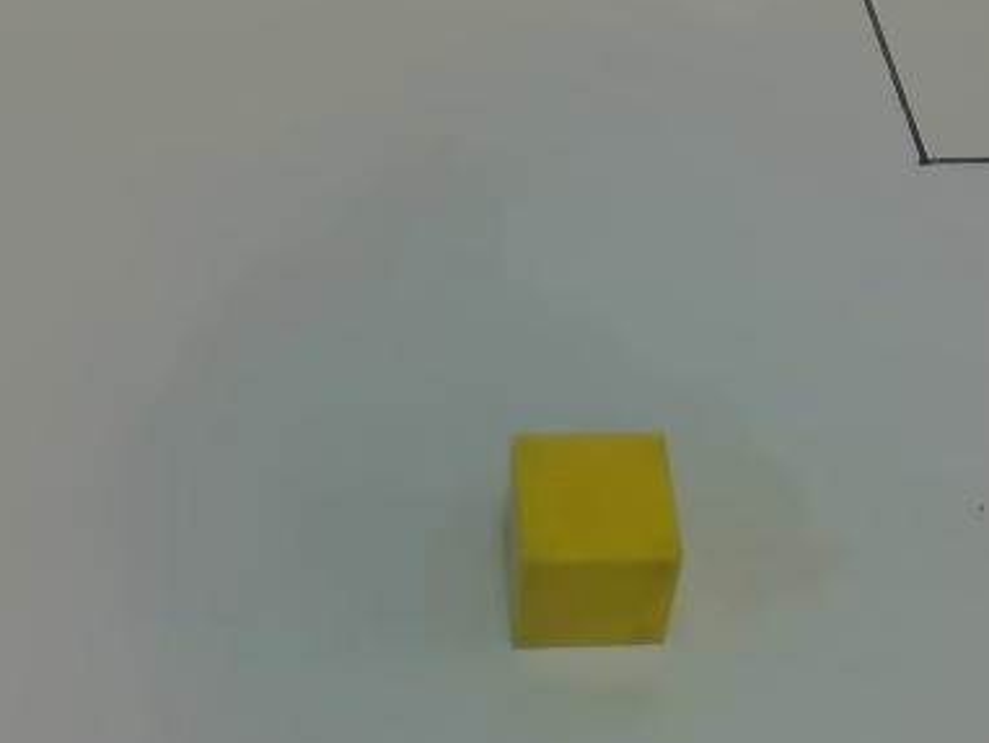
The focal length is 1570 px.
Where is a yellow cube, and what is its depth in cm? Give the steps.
Location: (596, 550)
Edges: (594, 436), (594, 645)
Span in the image = 645 - 436 = 209 px
True span ~ 5.4 cm
Distance from the camera = focal length * true span / span in the image = 1570 * 5.4 / 209 = 40.6 cm
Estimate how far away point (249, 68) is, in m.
0.527
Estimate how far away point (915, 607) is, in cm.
42.0
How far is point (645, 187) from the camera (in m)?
0.505
